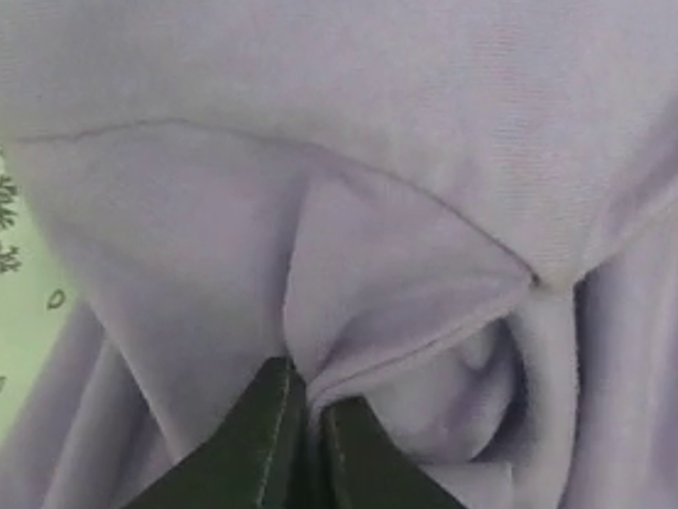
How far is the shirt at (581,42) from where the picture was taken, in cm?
Approximately 16.0 centimeters.

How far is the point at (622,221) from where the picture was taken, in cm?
Approximately 16.4 centimeters.

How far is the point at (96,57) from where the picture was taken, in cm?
Approximately 14.9 centimeters.

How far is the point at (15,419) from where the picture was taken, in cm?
Approximately 17.8 centimeters.

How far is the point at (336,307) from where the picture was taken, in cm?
Approximately 15.3 centimeters.

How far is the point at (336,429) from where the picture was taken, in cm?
Approximately 11.4 centimeters.

